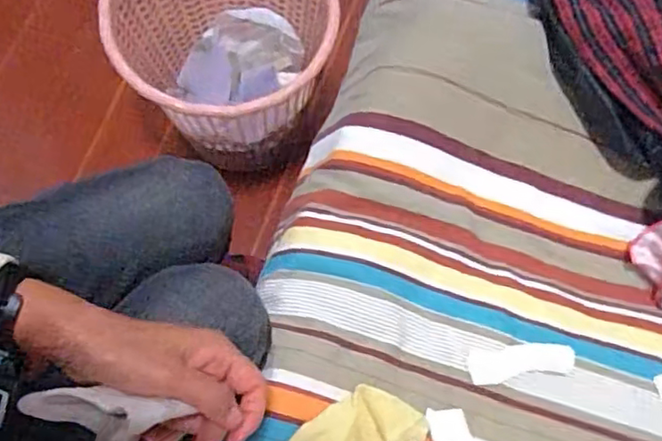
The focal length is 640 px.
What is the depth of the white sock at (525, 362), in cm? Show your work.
Edge pixels: (467, 369), (575, 356)
Real size: about 9.1 cm
Apparent size = sqrt((575 - 467)^2 + (369 - 356)^2) = 109 px
Distance from the camera = focal length * real size / apparent size = 640 * 9.1 / 109 = 53.4 cm
